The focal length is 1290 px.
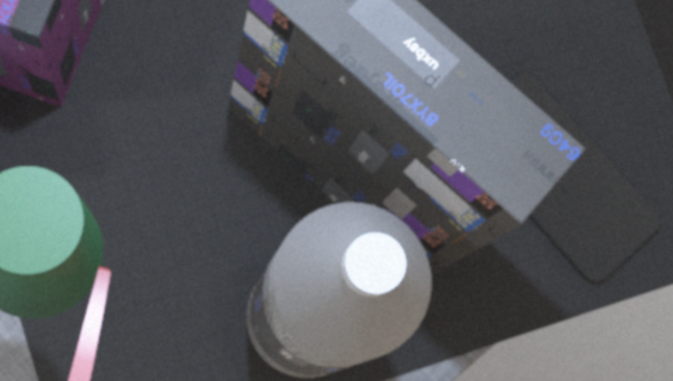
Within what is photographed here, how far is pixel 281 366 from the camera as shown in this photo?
89.1 cm

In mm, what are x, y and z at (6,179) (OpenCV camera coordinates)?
(-156, -5, 605)

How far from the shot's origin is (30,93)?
0.93m

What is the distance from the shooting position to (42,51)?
802 mm

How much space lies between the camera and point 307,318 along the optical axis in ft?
2.25

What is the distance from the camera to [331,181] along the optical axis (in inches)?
35.91

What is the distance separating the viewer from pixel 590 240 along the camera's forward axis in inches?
38.11

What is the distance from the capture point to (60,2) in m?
0.80

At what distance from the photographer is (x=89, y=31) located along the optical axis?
94.3cm

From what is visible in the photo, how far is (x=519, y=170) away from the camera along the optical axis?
69.7 centimetres
